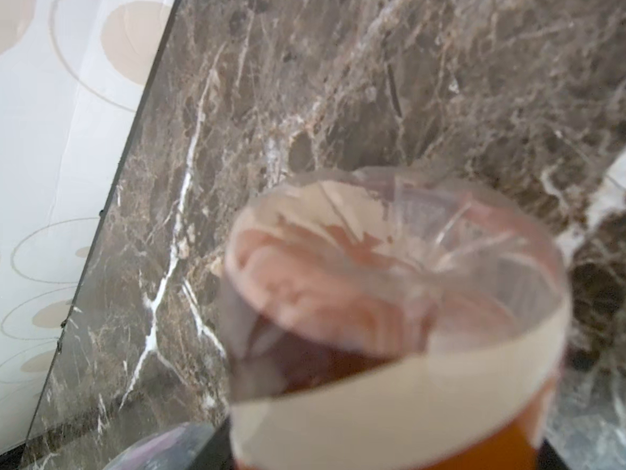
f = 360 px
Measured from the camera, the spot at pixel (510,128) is 8.9 cm away.
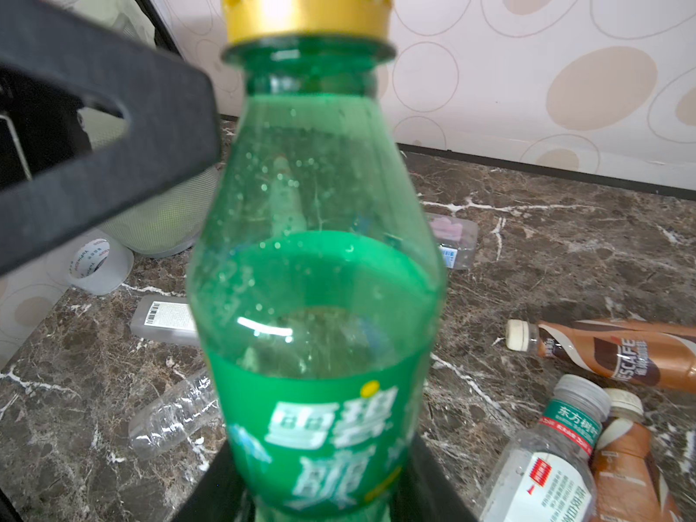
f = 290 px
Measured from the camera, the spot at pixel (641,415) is 30.0 cm away.
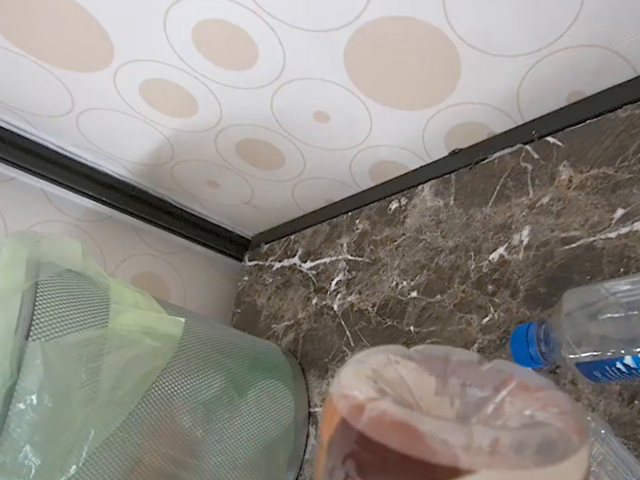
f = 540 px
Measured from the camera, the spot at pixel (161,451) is 46.9 cm away.
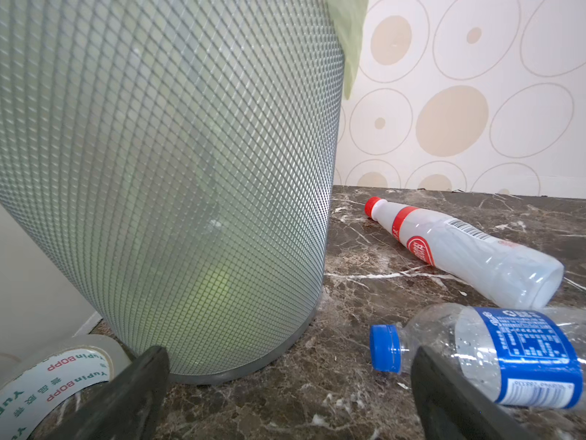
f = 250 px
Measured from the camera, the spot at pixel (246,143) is 11.2 cm away.
